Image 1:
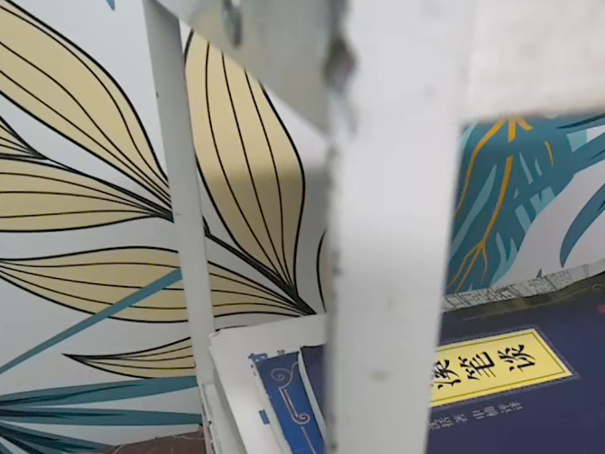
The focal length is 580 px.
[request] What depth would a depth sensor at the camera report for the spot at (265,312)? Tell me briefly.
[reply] Roughly 0.518 m.
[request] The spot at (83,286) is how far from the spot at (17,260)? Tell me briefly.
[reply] Around 0.048 m.
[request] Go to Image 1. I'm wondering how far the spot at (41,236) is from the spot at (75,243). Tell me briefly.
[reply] Close to 0.023 m.
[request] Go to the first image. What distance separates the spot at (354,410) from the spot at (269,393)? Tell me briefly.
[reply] Around 0.169 m.
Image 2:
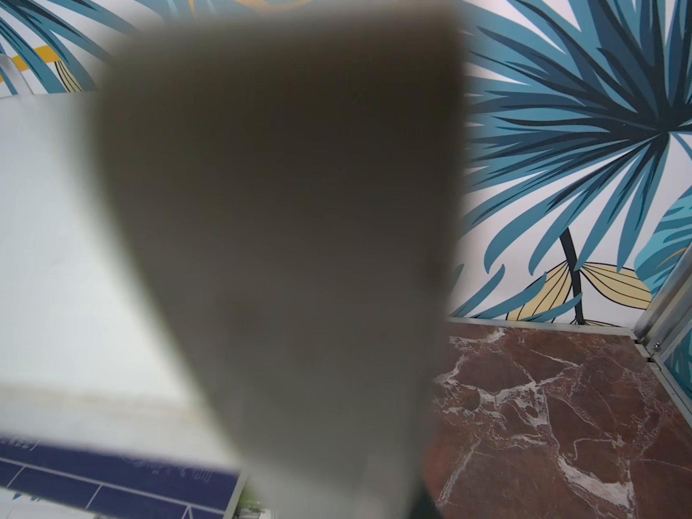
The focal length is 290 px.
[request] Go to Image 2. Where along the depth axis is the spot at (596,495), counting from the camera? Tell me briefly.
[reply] 0.287 m.
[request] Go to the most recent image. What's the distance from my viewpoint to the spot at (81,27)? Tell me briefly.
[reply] 0.357 m, roughly.
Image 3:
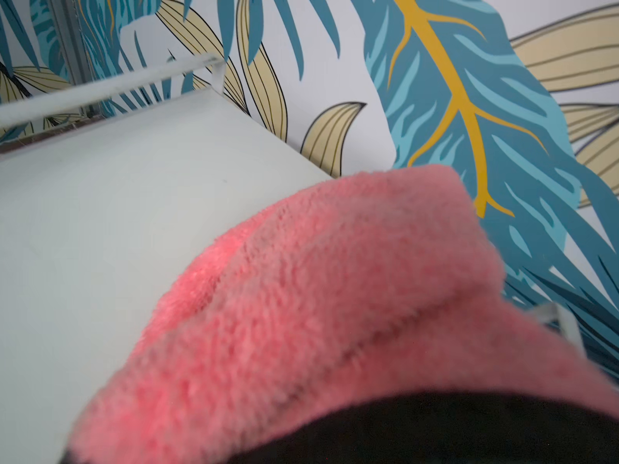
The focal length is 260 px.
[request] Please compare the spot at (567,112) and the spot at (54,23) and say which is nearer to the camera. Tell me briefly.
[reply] The spot at (567,112), it seems.
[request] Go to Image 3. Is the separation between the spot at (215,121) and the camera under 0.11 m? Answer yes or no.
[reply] No.
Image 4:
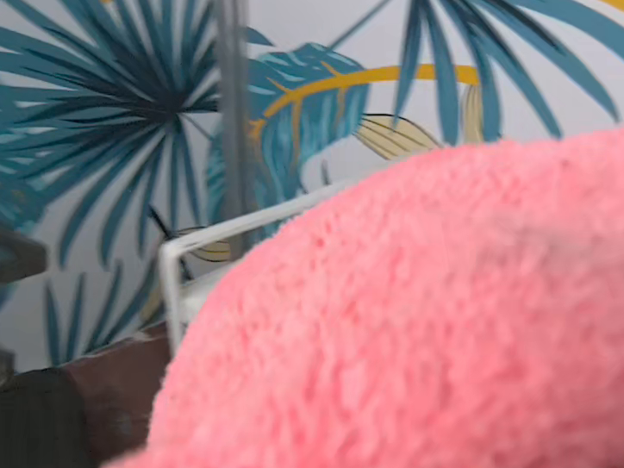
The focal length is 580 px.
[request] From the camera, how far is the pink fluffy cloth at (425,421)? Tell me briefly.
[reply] That's 0.058 m.
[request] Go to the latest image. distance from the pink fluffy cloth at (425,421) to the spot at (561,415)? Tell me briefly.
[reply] Roughly 0.014 m.
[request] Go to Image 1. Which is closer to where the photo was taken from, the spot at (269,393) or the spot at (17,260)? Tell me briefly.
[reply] It's the spot at (269,393).
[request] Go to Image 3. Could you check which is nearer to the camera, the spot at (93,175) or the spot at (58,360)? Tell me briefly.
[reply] The spot at (58,360) is nearer the lens.
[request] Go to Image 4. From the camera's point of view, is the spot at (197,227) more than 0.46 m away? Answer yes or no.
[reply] Yes.
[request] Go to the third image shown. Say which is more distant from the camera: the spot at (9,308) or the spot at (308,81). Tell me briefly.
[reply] Looks like the spot at (308,81).
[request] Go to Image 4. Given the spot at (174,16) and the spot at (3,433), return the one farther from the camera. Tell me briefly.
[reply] That's the spot at (174,16).
